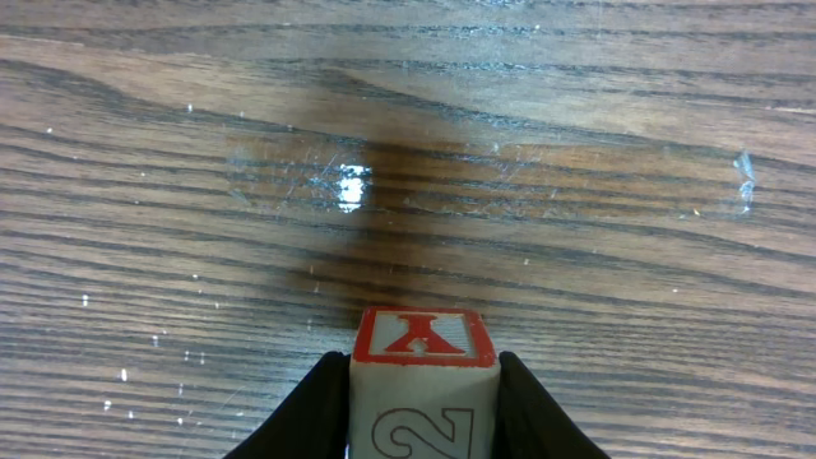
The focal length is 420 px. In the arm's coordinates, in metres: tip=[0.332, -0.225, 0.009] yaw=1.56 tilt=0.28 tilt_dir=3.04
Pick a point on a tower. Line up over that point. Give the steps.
Tower: at (421, 427)
Going straight down, the gripper lands at: (404, 377)
Error right in the picture ≈ 0.002 m
Error up in the picture ≈ 0.000 m
Picture right, in the arm's axes = (cos(yaw), sin(yaw)) = (cos(1.56), sin(1.56)) = (0.011, 1.000)
Picture up, in the arm's axes = (-sin(yaw), cos(yaw)) = (-1.000, 0.011)
Move = error right × picture right + error up × picture up = 0.002 × (0.011, 1.000) + 0.000 × (-1.000, 0.011) = (0.000, 0.002) m
New position = tip + move = (0.332, -0.225) + (0.000, 0.002) = (0.332, -0.223) m
Length of the move = √(0.000² + 0.002²) = 0.002 m
Lined up before moving (within 0.02 m)? 0.002 < 0.02, so yes
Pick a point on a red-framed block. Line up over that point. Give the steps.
Red-framed block: at (422, 337)
Going straight down, the gripper lands at: (404, 377)
Error right in the picture ≈ 0.003 m
Error up in the picture ≈ 0.012 m
Picture right, in the arm's axes = (cos(yaw), sin(yaw)) = (cos(1.56), sin(1.56)) = (0.011, 1.000)
Picture up, in the arm's axes = (-sin(yaw), cos(yaw)) = (-1.000, 0.011)
Move = error right × picture right + error up × picture up = 0.003 × (0.011, 1.000) + 0.012 × (-1.000, 0.011) = (-0.012, 0.003) m
New position = tip + move = (0.332, -0.225) + (-0.012, 0.003) = (0.320, -0.222) m
Length of the move = √((-0.012)² + 0.003²) = 0.012 m
Lined up before moving (within 0.02 m)? 0.012 < 0.02, so yes
